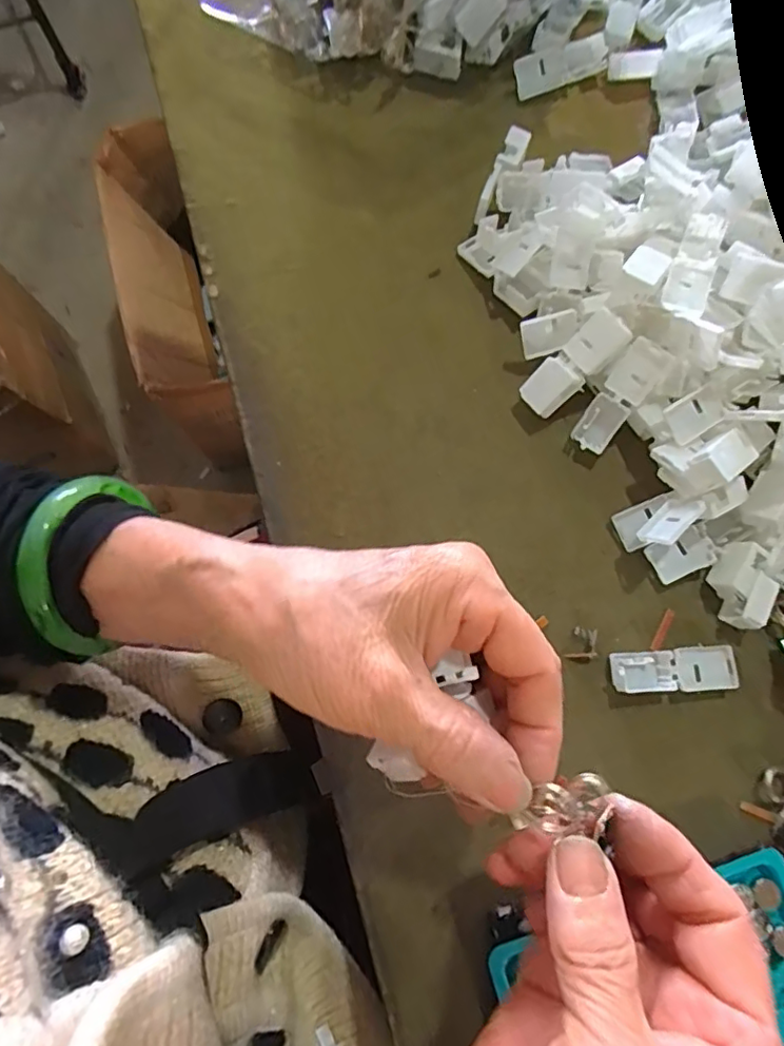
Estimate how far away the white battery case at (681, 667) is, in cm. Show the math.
Edges: (609, 674), (737, 667)
Actual size ≈ 5.9 cm
Apparent size = √((737 - 609)² + (674 - 667)²) = 128 px
Focal length ≈ 590 px
Distance = focal length · actual size / apparent size = 590 · 5.9 / 128 = 27.2 cm
